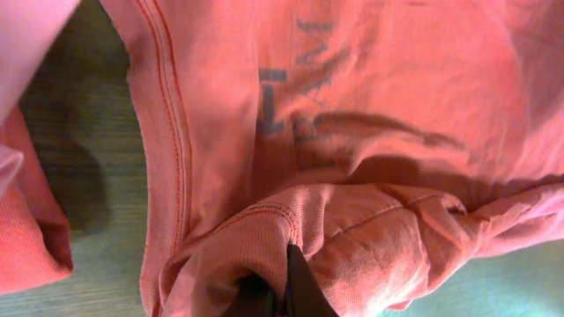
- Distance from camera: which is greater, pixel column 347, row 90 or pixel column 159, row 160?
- pixel column 347, row 90
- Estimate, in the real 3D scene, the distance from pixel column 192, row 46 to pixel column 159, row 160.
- about 5.9 cm
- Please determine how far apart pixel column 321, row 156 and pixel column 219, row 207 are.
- about 7.0 cm
